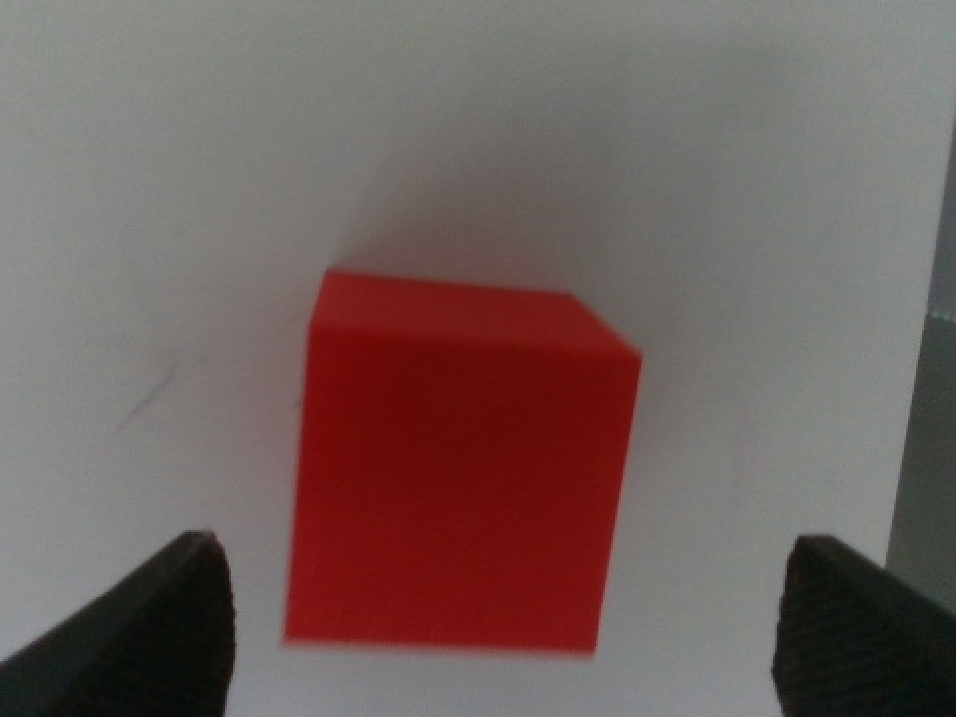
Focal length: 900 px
The distance from the camera to the red cube is 13 centimeters.
From the image, the width of the red cube is estimated at 5 centimeters.
